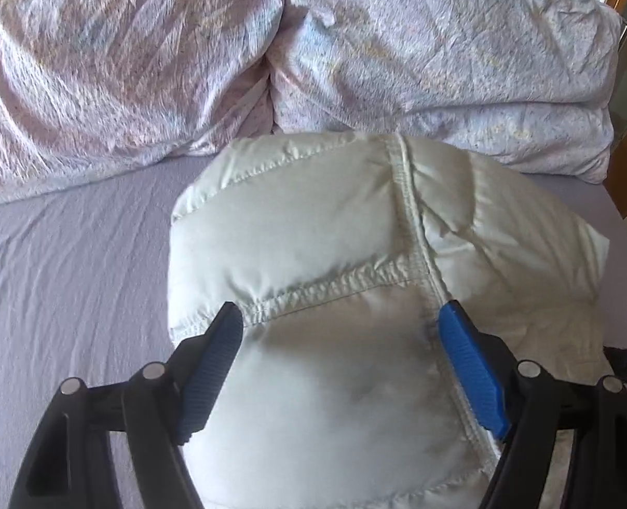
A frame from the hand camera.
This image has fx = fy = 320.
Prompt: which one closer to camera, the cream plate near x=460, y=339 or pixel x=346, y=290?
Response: The camera can't see the cream plate from here.

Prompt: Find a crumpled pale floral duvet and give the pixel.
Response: x=292, y=43

